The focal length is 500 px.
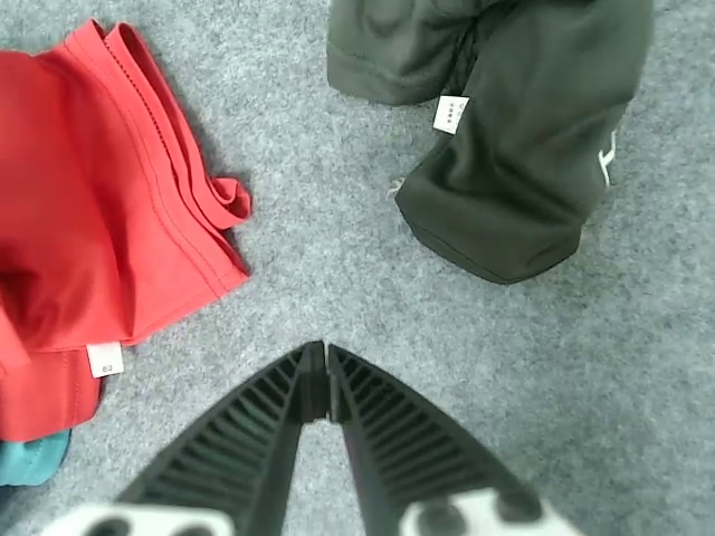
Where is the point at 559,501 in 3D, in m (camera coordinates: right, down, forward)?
(0.094, 0.107, 0.233)

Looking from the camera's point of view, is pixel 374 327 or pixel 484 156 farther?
pixel 374 327

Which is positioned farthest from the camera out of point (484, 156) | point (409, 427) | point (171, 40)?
point (171, 40)

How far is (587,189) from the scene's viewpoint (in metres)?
0.195

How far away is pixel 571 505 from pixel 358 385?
17.3cm

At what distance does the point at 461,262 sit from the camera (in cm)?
22.9

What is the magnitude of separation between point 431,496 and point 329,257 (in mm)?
174

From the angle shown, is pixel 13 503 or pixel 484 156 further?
pixel 13 503

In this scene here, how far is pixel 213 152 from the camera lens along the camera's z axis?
0.255m

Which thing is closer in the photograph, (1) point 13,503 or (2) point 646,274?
(2) point 646,274

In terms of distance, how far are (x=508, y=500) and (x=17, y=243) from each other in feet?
0.692

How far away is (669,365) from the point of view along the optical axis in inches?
9.00

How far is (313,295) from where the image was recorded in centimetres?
24.8

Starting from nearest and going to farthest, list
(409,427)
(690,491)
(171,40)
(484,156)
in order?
1. (409,427)
2. (484,156)
3. (690,491)
4. (171,40)

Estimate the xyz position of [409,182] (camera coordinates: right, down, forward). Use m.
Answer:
(0.024, -0.038, 0.222)

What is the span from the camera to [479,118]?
201 mm

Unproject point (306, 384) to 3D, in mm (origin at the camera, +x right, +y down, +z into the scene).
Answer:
(-11, 27, 118)

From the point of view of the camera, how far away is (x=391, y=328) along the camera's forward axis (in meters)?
0.243

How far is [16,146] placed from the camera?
20.9 centimetres

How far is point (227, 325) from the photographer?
25.4cm

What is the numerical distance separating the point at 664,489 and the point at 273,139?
245mm

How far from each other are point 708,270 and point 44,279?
0.961ft

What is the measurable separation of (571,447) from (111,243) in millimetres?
235
